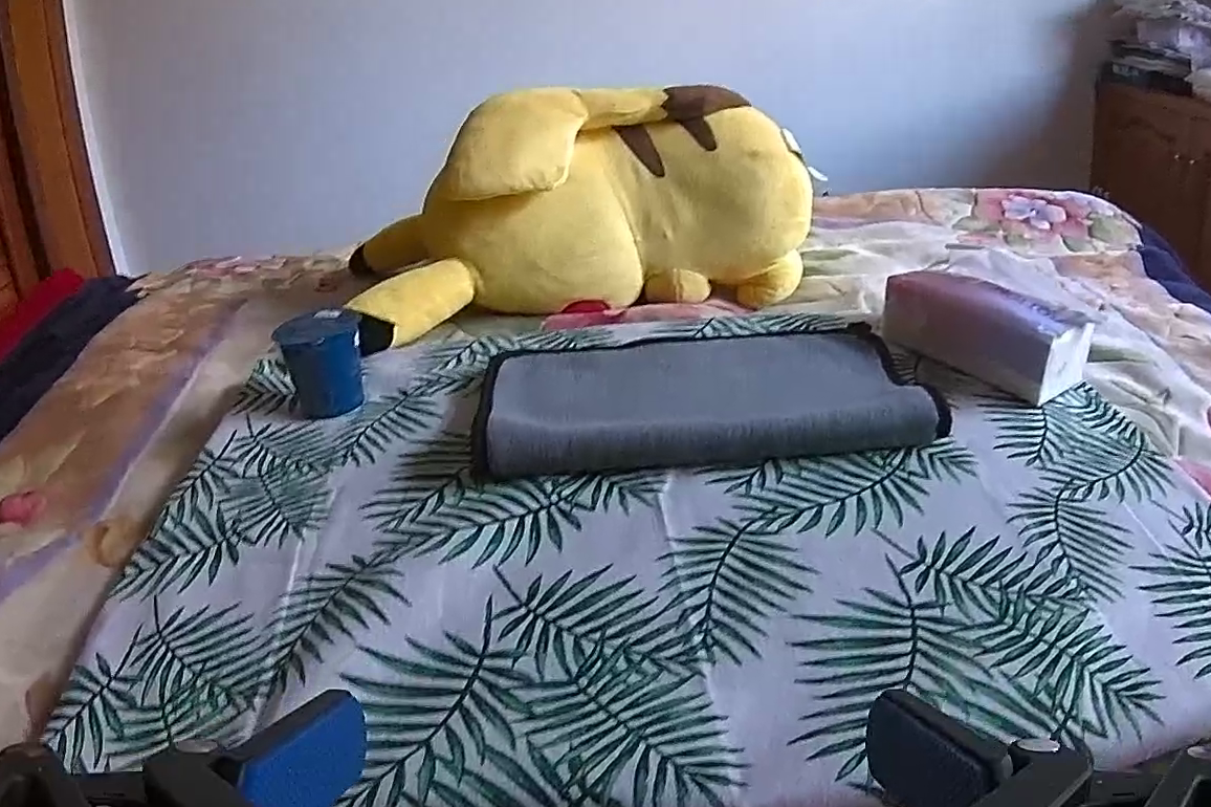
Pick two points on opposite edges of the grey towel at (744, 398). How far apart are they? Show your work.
Physical size ~ 28.3 cm
Endpoints: (476, 417), (919, 386)
Apparent size = sqrt((919 - 476)**2 + (417 - 386)**2) = 444 px
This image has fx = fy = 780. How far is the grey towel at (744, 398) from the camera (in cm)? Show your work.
Depth = focal length * physical size / apparent size = 780 * 28.3 / 444 = 49.7 cm
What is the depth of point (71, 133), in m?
1.312
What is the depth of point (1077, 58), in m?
1.434
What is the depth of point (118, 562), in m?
0.428
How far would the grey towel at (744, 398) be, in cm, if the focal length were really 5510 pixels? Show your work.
Depth = focal length * physical size / apparent size = 5510 * 28.3 / 444 = 351.2 cm
